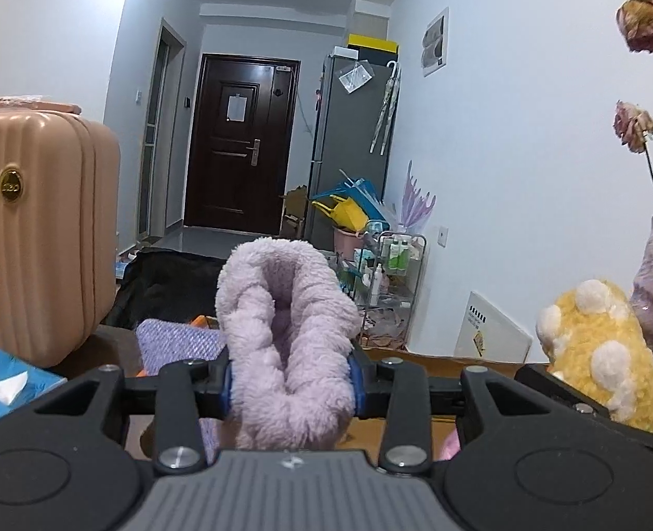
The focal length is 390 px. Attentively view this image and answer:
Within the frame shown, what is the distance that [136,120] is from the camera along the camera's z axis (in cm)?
265.9

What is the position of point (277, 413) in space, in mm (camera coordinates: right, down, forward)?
(-13, 40, 98)

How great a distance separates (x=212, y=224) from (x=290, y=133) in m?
1.426

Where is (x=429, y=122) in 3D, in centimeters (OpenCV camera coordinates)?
(57.7, -77.7, 198.9)

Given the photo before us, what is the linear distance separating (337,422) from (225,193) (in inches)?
180.03

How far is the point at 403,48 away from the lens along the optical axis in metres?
2.540

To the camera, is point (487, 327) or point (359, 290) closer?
point (487, 327)

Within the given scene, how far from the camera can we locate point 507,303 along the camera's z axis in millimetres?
1135

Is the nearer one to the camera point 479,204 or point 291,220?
point 479,204

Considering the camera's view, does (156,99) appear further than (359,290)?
Yes

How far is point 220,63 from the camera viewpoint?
398.0 centimetres

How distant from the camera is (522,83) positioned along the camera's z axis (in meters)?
1.071

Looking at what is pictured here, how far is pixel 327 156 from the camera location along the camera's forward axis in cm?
276.6

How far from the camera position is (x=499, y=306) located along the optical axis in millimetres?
1184

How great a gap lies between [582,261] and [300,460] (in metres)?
0.978

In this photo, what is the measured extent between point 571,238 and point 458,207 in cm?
74.6

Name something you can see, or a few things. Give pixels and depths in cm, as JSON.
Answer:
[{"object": "purple woven cloth", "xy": [181, 343], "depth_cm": 18.4}, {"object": "yellow plush", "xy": [603, 348], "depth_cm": 12.2}]

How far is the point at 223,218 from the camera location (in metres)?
4.512
